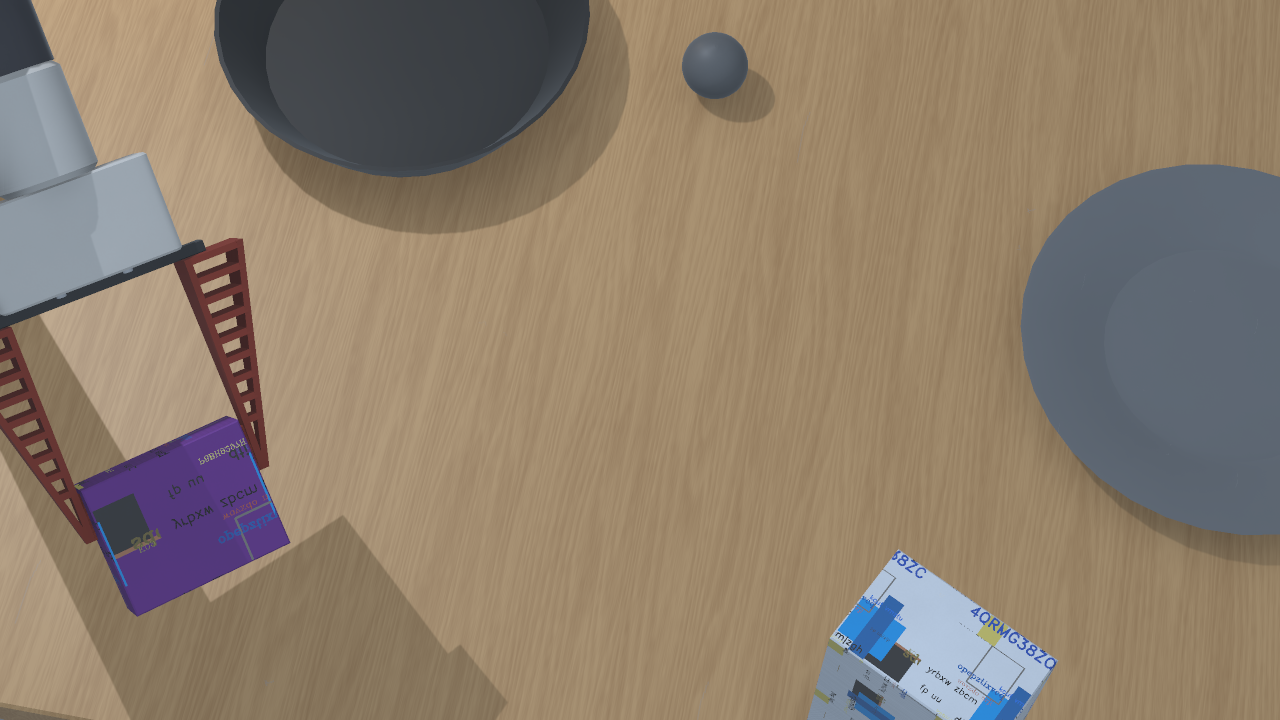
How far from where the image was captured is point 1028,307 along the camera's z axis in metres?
1.298

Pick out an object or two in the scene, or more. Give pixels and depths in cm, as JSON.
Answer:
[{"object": "box", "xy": [182, 514], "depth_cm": 105.1}]

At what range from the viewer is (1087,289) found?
51.76 inches

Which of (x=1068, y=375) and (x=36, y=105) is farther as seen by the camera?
(x=1068, y=375)

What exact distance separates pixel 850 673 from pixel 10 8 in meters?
0.516

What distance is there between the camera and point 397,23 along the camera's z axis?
140.6cm

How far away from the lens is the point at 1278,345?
1.305 metres

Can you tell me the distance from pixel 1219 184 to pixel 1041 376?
18.6 cm

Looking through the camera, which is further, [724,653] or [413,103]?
[413,103]

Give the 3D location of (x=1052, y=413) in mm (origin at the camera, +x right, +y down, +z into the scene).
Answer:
(245, 32, 1265)

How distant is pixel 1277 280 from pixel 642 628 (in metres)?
0.458

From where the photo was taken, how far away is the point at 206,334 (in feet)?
3.495

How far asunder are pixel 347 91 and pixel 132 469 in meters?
0.414

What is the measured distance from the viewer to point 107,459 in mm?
1264

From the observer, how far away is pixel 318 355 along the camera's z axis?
4.256 feet

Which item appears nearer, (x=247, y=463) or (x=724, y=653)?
(x=247, y=463)

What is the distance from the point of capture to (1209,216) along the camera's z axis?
133.9 centimetres

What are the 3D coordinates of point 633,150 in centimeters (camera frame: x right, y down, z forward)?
(-0.4, -13.5, 136.8)
